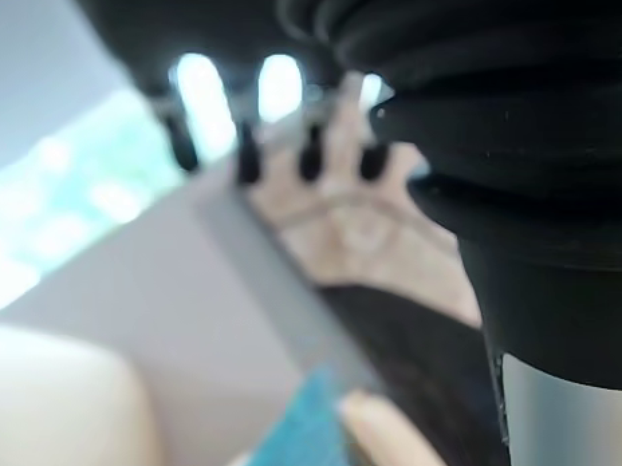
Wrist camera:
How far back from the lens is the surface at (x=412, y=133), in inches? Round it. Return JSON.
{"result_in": 3}

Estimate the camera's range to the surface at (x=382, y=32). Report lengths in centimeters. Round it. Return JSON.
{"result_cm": 7}

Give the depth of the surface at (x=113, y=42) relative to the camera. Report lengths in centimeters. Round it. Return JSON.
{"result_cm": 10}

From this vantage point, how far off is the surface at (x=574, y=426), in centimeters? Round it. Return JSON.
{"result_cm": 10}

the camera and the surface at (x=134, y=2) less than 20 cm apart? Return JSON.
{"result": true}

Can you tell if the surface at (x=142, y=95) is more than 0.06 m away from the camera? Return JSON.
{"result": true}

